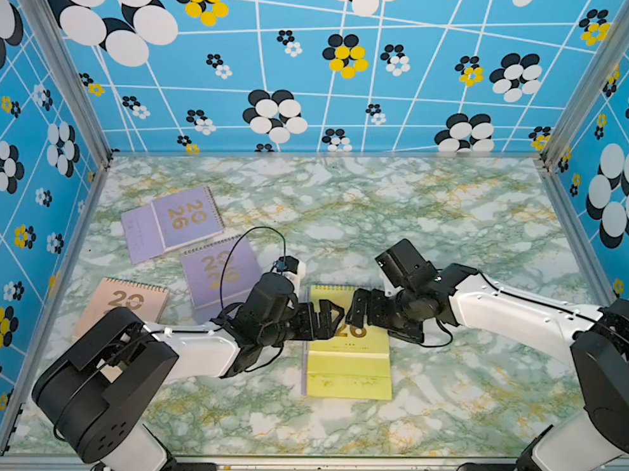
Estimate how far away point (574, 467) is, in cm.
58.8
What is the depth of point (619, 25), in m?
0.96
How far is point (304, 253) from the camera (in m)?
1.04
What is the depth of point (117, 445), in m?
0.48
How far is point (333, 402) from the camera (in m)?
0.84
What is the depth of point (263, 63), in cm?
107.1
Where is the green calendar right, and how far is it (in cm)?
(355, 362), 87.1 cm
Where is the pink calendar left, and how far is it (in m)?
(147, 301), 0.958 m
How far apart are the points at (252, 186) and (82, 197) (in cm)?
43.0
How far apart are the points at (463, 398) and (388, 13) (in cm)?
76.3
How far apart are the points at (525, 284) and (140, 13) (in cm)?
98.6
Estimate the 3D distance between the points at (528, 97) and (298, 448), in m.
0.94
